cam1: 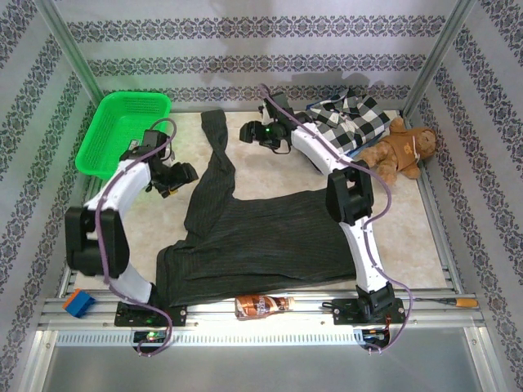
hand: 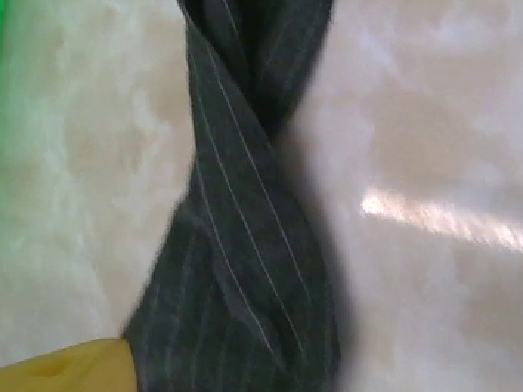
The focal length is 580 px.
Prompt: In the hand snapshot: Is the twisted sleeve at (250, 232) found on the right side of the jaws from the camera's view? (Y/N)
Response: N

